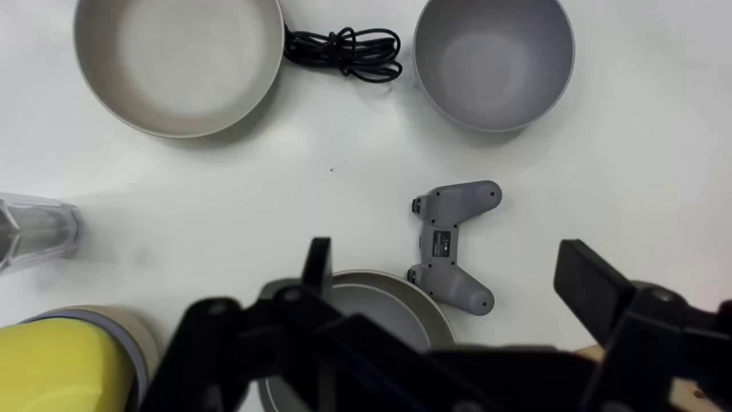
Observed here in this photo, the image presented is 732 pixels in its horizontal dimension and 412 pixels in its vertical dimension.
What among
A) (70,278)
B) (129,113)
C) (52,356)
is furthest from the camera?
(70,278)

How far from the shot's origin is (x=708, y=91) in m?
0.511

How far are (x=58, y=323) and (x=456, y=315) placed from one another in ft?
1.324

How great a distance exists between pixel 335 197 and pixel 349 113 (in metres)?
0.101

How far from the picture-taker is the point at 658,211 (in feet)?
1.684

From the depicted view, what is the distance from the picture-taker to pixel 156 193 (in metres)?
0.491

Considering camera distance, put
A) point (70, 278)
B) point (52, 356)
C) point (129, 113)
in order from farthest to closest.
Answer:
point (70, 278) > point (129, 113) > point (52, 356)

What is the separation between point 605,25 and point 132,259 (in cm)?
62.7

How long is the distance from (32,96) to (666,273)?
2.567 feet

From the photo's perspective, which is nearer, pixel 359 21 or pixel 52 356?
pixel 52 356

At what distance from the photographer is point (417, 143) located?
501 millimetres

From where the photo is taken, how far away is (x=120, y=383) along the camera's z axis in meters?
0.391

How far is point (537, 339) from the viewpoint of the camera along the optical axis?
0.512m

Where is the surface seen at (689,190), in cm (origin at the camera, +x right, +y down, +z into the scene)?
(39.4, -2.0, 51.4)

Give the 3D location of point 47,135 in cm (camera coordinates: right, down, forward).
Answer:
(-37.1, -8.3, 48.6)

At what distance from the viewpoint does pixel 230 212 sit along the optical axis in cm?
49.5

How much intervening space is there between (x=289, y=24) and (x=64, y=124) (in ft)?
0.937

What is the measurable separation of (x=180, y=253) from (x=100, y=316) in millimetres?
108

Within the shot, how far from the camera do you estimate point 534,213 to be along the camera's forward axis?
50.8cm

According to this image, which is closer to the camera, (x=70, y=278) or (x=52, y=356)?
(x=52, y=356)

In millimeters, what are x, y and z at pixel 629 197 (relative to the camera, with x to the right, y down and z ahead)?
(318, -12, 511)

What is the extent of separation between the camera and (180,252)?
1.618 feet
